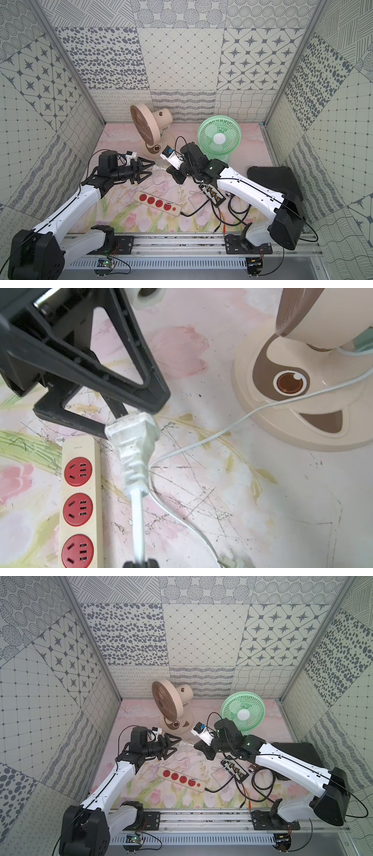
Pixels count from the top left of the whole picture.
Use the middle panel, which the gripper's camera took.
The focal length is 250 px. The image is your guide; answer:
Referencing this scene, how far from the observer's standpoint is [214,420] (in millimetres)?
384

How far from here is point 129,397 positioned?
128 millimetres

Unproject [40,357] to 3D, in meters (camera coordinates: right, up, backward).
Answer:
(-0.070, 0.032, -0.110)

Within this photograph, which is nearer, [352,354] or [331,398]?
[352,354]

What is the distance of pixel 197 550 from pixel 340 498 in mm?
184

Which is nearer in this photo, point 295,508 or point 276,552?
point 276,552

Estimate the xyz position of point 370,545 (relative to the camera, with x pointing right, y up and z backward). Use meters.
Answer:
(0.198, -0.122, -0.325)

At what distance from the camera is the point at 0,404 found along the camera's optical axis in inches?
14.67

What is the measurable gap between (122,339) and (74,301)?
30mm

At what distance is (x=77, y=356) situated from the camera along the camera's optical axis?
0.11m

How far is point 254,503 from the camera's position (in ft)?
1.10

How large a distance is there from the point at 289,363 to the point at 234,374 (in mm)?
74

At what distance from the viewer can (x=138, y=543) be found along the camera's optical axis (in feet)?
0.30

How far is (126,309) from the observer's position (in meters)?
0.13

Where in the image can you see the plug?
(131,440)

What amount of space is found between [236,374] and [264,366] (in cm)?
4.0

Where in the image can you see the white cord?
[137,517]

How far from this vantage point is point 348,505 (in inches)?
13.52

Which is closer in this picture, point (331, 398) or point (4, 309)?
point (4, 309)
